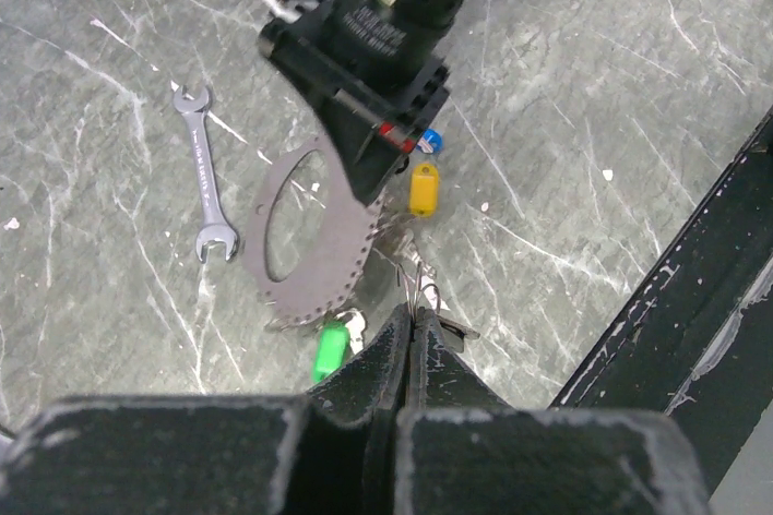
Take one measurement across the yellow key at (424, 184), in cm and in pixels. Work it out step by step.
Actual size ≈ 4.2 cm
Edges: (422, 216), (426, 164)
Apparent size = sqrt((426 - 422)^2 + (216 - 164)^2) = 52 px
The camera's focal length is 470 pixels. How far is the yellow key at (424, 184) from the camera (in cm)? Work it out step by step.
Distance = focal length * actual size / apparent size = 470 * 4.2 / 52 = 38.0 cm
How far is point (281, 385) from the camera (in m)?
0.353
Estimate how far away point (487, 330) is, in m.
0.360
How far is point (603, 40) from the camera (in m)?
0.425
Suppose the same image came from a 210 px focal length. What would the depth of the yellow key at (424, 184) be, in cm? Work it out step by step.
Distance = focal length * actual size / apparent size = 210 * 4.2 / 52 = 17.0 cm
